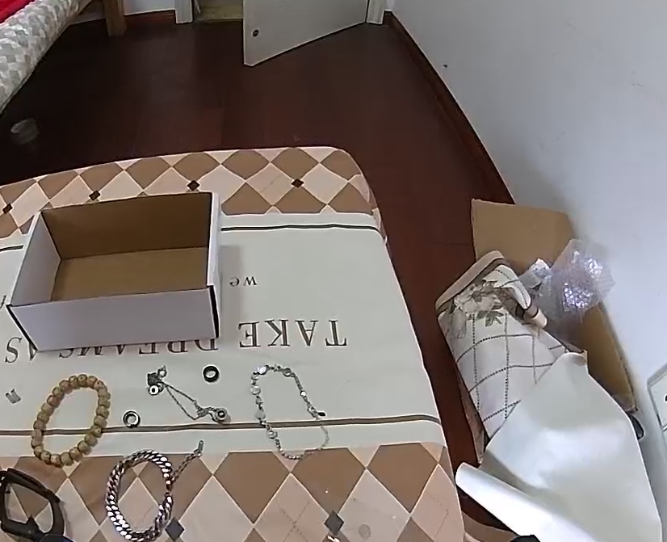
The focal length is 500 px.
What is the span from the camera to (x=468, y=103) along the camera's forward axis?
1.489m

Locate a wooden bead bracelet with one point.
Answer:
(72, 420)

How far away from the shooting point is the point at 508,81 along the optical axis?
1.225m

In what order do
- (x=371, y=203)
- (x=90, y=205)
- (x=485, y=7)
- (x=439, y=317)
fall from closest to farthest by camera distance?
(x=90, y=205), (x=371, y=203), (x=439, y=317), (x=485, y=7)

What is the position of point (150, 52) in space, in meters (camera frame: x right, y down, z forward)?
(-0.708, -0.944, 1.832)

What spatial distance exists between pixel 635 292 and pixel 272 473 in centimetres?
74.6

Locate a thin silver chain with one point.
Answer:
[287,409]

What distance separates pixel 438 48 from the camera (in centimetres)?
168.8

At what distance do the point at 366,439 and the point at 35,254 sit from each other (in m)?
0.347

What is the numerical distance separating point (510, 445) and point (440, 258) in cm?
58.4

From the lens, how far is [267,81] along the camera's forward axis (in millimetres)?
1677

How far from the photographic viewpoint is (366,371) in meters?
0.430

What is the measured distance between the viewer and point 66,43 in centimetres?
194.3

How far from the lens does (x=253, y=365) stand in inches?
16.48

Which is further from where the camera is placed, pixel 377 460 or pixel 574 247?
pixel 574 247

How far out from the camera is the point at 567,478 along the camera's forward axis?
0.635 meters

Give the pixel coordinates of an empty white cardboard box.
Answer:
(125, 311)

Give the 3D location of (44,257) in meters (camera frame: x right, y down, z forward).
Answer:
(-0.281, -0.027, 0.435)

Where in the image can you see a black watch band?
(26,514)

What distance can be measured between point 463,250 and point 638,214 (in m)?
0.500

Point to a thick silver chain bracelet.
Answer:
(140, 493)

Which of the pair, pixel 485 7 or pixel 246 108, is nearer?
pixel 485 7
